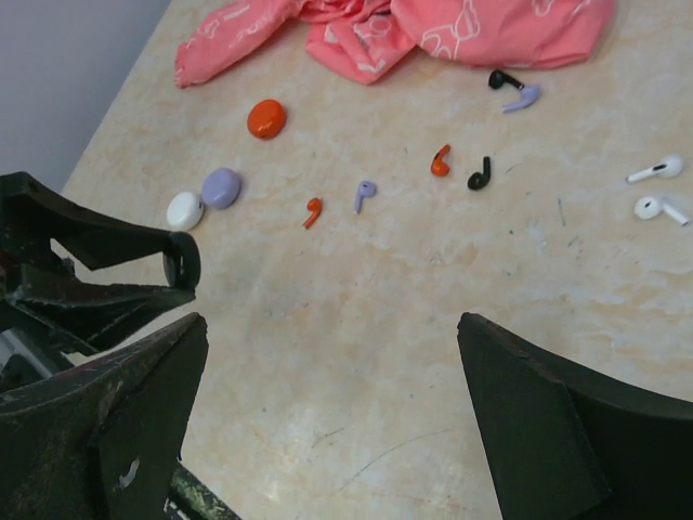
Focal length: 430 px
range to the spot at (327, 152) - 17.8 inches.
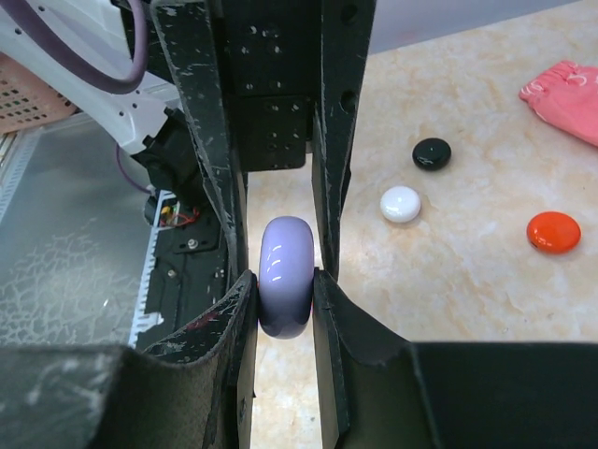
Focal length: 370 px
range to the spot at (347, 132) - 6.2 inches.
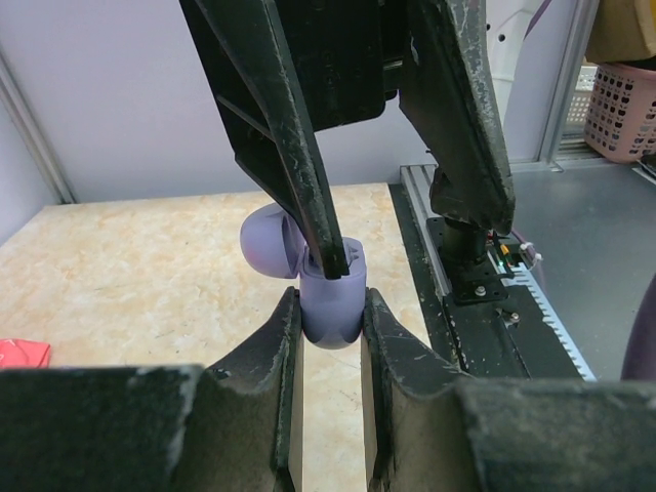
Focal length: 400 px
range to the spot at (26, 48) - 27.5 inches.
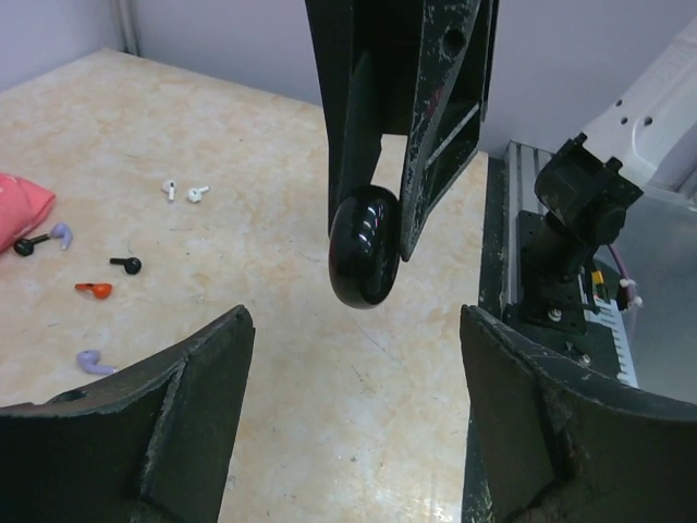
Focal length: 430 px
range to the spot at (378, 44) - 7.2 inches.
